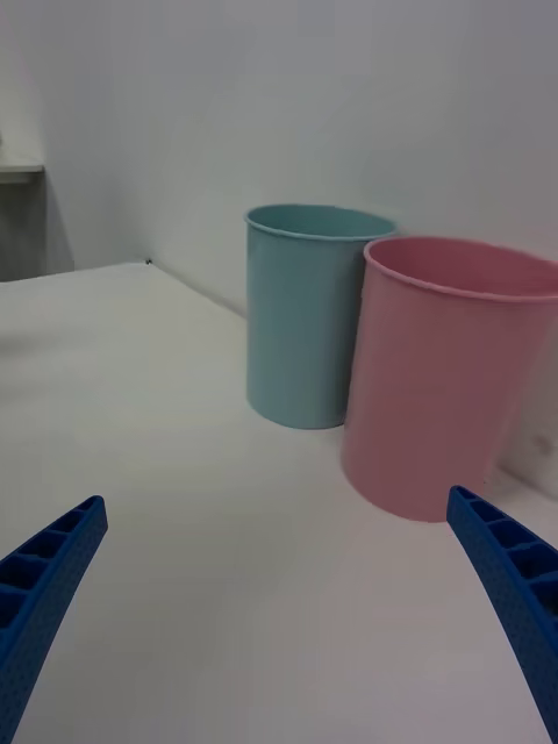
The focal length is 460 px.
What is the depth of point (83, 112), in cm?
112.2
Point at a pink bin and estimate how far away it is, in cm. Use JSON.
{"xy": [435, 372], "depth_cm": 34.6}
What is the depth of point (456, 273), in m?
0.448
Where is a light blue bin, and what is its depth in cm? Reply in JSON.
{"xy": [300, 327], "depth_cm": 46.5}
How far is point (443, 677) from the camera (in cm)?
30.2
